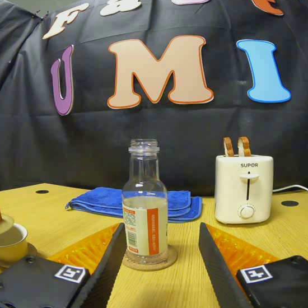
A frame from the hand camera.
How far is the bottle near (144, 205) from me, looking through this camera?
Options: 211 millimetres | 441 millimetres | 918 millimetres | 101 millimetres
211 millimetres
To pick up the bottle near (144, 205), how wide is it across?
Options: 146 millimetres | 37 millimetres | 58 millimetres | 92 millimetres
58 millimetres
